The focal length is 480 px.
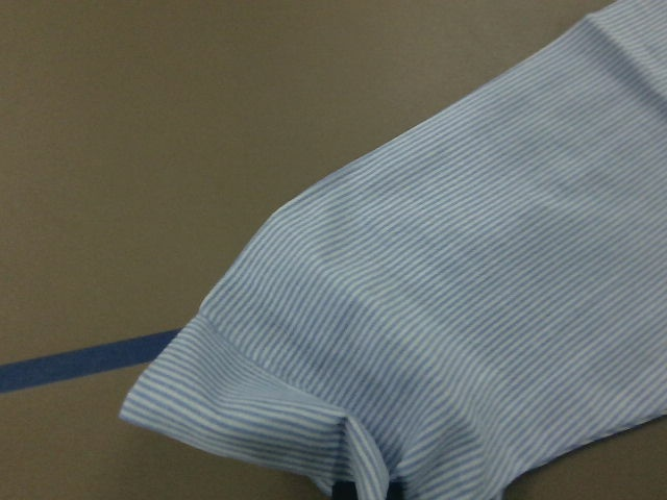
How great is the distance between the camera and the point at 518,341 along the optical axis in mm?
188

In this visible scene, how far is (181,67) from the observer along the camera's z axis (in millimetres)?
221

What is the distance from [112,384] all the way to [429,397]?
11.4 cm

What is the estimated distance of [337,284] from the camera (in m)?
0.189

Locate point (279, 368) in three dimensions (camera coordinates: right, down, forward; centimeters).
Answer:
(-2.0, 4.2, 17.7)

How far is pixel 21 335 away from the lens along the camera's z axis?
0.577 ft

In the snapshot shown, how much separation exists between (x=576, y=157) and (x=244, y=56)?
0.159 m

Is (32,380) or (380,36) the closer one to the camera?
(32,380)

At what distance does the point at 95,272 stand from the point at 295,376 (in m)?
0.087

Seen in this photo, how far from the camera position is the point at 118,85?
215 mm

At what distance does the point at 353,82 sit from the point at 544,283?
0.122m

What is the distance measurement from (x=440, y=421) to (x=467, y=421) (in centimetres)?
1.1

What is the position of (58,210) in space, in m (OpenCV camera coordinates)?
(-0.110, -0.017, 0.193)

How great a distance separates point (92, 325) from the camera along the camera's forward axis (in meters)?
0.179

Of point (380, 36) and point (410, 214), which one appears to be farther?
point (380, 36)

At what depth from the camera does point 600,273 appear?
0.201 meters

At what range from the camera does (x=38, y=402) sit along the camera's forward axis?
0.554 ft

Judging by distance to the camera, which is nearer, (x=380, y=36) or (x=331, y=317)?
(x=331, y=317)

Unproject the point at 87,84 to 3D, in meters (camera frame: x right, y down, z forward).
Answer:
(-0.109, -0.074, 0.214)

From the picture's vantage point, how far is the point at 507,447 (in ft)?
0.571

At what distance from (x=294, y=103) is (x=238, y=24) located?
0.052 meters

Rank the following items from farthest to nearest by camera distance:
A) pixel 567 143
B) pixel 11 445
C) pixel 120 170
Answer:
pixel 567 143 > pixel 120 170 > pixel 11 445

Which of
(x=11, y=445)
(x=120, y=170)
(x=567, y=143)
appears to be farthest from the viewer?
(x=567, y=143)
